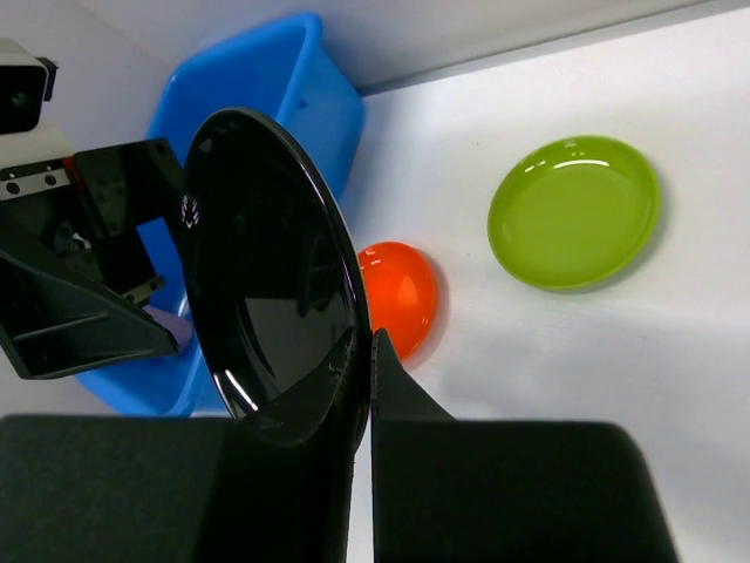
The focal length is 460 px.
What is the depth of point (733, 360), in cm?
32.3
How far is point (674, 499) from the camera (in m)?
0.319
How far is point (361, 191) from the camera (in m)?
0.608
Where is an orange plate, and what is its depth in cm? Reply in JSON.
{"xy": [404, 293], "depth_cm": 50.7}
